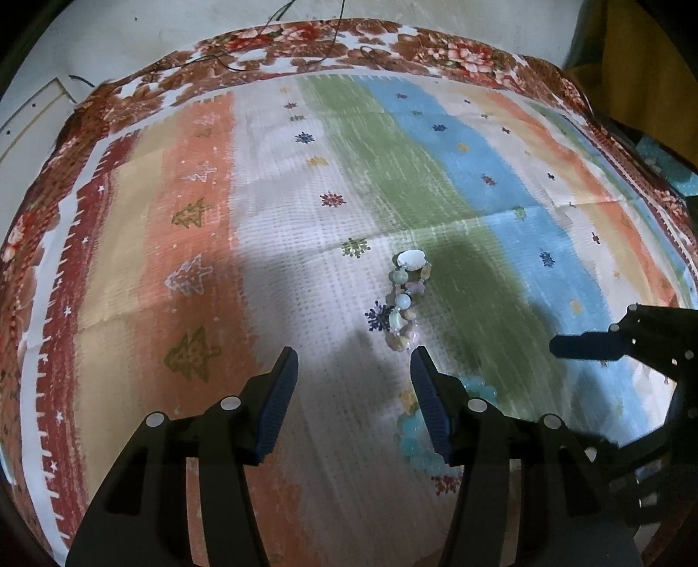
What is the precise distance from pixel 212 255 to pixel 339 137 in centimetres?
20.5

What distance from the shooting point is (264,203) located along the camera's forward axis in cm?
22.2

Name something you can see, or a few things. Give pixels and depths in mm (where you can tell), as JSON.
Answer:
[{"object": "striped cloth", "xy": [261, 217], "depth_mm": 213}, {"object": "thin black cord", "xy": [337, 38]}]

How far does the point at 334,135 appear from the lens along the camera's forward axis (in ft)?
0.94

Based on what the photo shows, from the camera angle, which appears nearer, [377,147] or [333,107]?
[377,147]

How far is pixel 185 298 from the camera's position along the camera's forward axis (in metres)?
0.17

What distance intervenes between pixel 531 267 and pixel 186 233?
1.048 feet

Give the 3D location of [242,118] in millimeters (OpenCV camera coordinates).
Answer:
(-158, -242, 302)

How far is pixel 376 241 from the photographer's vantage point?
0.21 meters

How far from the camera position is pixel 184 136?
280 mm

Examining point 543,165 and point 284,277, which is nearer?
point 284,277

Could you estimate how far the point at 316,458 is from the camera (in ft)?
0.43

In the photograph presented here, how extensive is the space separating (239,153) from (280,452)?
293 mm

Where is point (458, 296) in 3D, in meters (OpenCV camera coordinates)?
(0.080, 0.006, 0.193)

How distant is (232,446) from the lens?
0.06 meters

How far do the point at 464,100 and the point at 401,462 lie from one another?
1.904 feet

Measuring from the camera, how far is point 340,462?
131mm

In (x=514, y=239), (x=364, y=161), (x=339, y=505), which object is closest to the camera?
(x=339, y=505)
